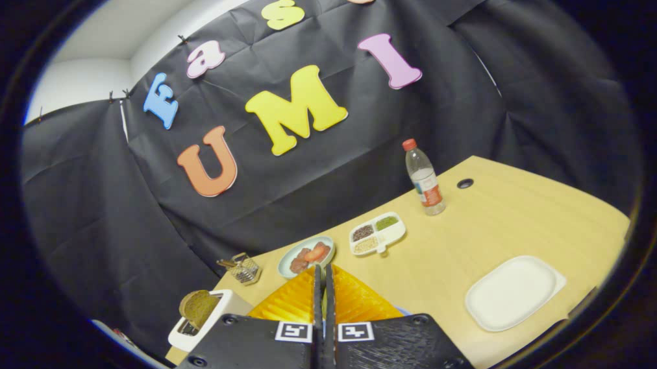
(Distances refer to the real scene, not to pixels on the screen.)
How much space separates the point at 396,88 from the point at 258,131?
624 mm

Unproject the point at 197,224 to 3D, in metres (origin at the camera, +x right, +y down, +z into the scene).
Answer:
(-0.657, 0.240, 0.879)

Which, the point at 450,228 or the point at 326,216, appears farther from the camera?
the point at 326,216

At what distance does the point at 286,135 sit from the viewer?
833mm

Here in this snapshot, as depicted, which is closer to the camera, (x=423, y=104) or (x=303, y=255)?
(x=303, y=255)

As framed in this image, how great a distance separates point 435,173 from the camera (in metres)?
0.870

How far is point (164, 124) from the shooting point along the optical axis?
80.3 cm

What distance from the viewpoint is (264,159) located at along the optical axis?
2.812 feet

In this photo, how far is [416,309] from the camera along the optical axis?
0.276 metres

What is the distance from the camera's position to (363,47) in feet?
2.325

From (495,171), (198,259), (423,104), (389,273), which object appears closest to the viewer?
(389,273)

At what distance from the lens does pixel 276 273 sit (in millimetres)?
628

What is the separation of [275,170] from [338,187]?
278 mm

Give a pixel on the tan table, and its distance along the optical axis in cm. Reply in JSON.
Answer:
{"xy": [482, 229], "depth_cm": 36.2}

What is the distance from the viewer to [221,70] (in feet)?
2.457

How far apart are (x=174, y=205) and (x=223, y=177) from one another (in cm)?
34.9

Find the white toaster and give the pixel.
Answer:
(197,327)

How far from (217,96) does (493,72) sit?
1.283m

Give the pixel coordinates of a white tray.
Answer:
(513, 292)

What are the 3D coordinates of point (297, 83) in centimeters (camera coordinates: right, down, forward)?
(-13.3, -48.3, 77.8)
